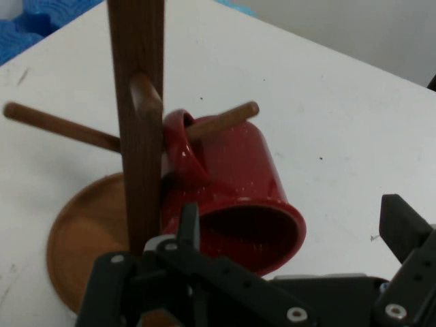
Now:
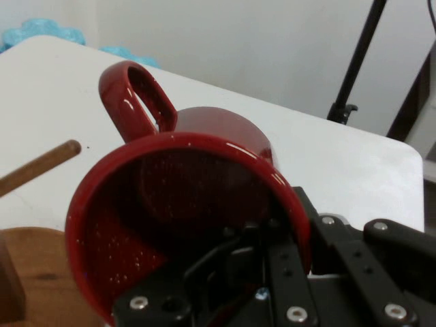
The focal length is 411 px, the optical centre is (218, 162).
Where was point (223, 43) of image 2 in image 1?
out of view
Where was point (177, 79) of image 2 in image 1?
[286, 35]
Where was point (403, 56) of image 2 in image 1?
out of view
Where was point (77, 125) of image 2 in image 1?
[192, 74]
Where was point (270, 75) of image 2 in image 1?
[365, 35]
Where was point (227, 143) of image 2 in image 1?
moved
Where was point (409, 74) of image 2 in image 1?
out of view
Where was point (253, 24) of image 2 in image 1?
out of view
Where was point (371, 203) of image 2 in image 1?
out of view
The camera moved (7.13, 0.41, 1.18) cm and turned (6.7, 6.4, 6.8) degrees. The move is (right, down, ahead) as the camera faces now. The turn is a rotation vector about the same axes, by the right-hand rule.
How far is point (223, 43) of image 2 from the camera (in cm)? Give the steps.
Same point in image 1: out of view, so can't triangulate
Depth by eye: about 97.8 cm
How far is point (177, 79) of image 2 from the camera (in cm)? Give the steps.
Same point in image 1: (286, 35)
Lens distortion: small
Corrected for the turn = (286, 35) rotated by (-6.7, -6.4, -6.8) degrees = (226, 83)
Shift in x = 226 - 177 = 49 px
Pixels from centre = 226 - 218 = 8 px
Depth = (focal length * move right - pixels from centre * move ahead) / shift = (411 * 7.13 - 8 * 1.18) / 49 = (2930.43 - 9.44) / 49 = 2920.99 / 49 = 59.6 cm
